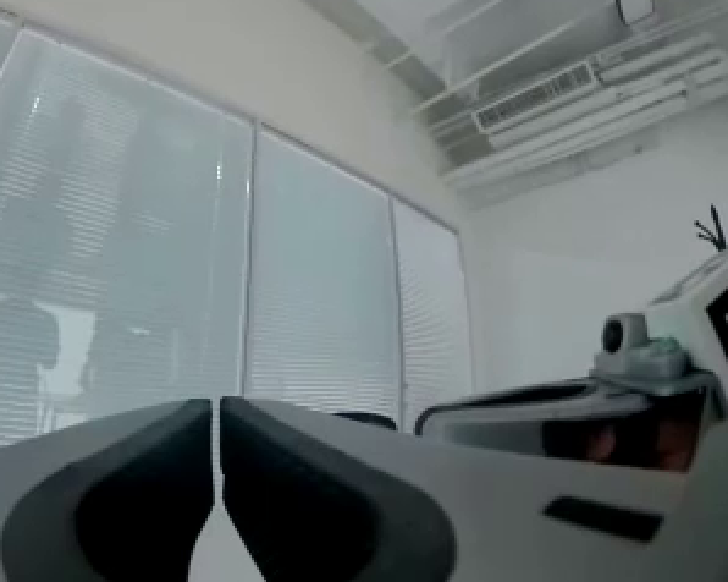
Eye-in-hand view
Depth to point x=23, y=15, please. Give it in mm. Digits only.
694

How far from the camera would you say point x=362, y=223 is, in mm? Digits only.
2220

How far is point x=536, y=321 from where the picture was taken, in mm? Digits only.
3338

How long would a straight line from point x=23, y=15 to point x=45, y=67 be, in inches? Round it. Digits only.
10

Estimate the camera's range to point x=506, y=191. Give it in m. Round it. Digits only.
3.71

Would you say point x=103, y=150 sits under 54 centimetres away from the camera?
no

